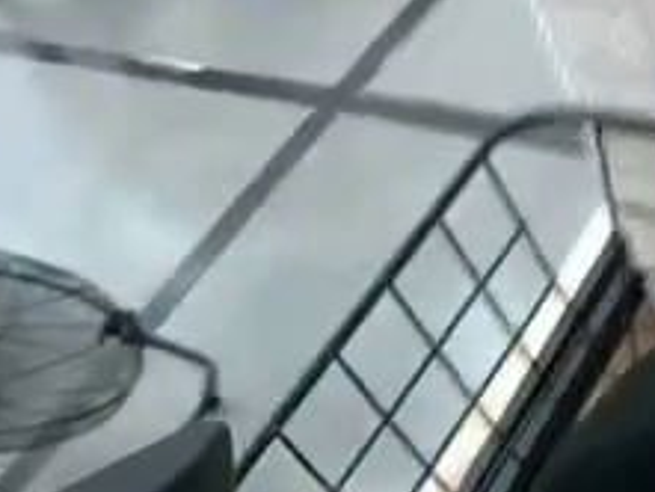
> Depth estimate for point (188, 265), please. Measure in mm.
2045 millimeters
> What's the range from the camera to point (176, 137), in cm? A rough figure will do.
242 centimeters
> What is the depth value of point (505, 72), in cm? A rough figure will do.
208 centimeters
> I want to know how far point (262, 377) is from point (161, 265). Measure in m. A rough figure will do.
0.47 meters
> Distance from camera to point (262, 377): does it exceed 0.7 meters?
yes
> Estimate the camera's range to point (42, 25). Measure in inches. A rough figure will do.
124 inches
